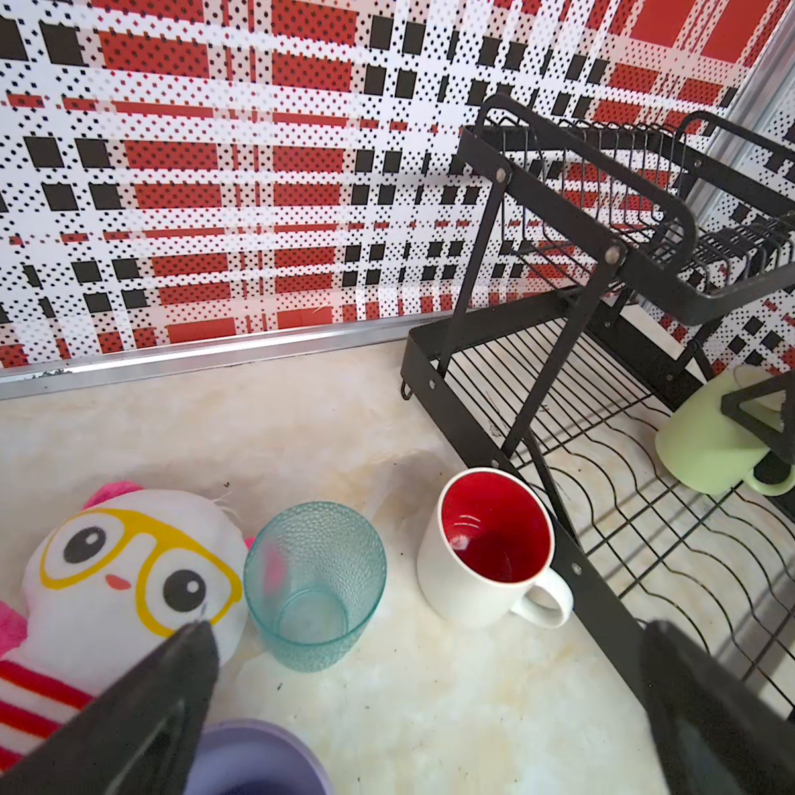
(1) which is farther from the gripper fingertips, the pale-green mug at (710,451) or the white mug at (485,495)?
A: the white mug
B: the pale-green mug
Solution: B: the pale-green mug
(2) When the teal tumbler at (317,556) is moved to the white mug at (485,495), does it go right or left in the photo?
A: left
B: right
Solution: B: right
